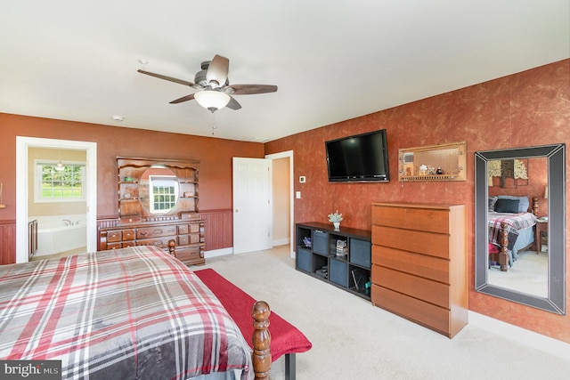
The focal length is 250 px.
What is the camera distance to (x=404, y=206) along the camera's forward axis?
109 inches

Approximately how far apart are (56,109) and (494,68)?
5.09m

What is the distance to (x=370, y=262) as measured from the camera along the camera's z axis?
125 inches

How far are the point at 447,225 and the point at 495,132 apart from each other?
1044 millimetres

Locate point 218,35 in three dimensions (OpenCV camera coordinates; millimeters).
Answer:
(-469, -1094, 1793)

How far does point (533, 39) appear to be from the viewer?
72.4 inches

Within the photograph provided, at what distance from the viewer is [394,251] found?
2859mm

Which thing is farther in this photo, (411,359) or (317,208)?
(317,208)

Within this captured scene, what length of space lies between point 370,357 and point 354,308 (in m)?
0.88

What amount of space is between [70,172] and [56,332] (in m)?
6.80

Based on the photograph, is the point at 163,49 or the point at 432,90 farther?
the point at 432,90

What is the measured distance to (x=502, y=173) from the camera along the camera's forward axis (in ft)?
8.06

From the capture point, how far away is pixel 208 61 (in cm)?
213

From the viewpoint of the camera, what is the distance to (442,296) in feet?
8.09

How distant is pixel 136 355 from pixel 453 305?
2.66 m

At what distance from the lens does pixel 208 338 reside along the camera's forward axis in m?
1.23

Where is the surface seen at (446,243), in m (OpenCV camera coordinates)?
(1.55, 0.51, 2.44)

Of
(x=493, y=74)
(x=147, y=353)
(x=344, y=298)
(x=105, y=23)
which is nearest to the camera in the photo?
(x=147, y=353)

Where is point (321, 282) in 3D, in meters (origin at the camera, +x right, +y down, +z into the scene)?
(0.54, 1.39, 3.82)

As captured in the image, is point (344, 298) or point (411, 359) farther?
point (344, 298)

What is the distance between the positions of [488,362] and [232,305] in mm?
2133

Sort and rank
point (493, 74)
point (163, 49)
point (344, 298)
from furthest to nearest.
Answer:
point (344, 298)
point (493, 74)
point (163, 49)

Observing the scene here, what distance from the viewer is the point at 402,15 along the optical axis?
5.25 ft
